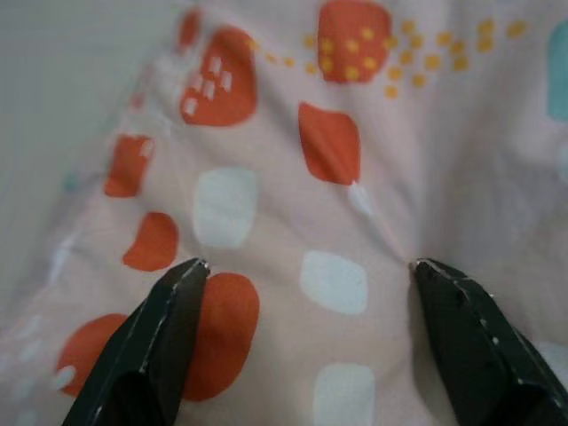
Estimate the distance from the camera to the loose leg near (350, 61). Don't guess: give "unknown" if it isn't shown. unknown
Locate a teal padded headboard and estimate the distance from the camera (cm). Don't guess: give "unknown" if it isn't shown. unknown
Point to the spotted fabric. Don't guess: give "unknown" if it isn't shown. (328, 204)
